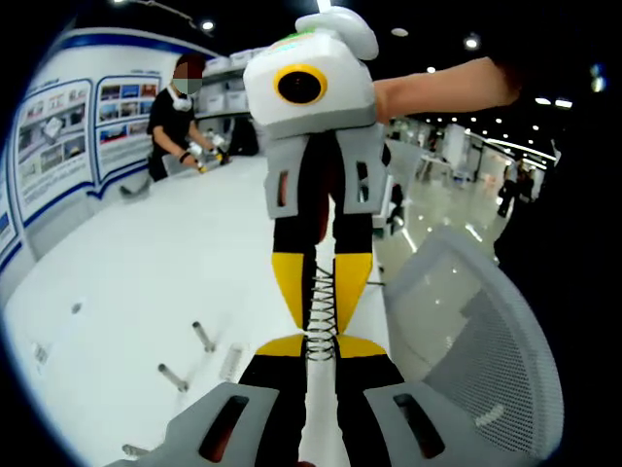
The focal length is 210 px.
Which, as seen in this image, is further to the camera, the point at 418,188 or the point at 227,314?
the point at 418,188

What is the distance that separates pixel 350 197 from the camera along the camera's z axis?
0.11 meters

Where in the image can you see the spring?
[320,310]

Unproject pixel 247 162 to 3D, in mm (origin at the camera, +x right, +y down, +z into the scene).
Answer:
(-480, -539, 1355)

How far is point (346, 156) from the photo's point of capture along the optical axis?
4.71 inches

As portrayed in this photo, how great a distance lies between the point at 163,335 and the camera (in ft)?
0.73

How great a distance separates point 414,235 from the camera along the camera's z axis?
2.41 meters

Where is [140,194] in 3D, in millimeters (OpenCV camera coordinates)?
(-786, -200, 671)

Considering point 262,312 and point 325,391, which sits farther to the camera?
point 262,312

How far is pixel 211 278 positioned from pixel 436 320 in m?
0.39

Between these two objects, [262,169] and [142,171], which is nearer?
[262,169]

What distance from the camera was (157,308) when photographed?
0.26 m

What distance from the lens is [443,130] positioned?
444.8 cm

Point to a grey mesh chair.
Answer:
[487, 331]

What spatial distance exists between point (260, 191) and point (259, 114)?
71.7 centimetres

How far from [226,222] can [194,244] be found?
13.1cm

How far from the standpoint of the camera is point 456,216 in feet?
10.28

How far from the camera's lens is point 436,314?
0.25m

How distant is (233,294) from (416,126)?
6.34m
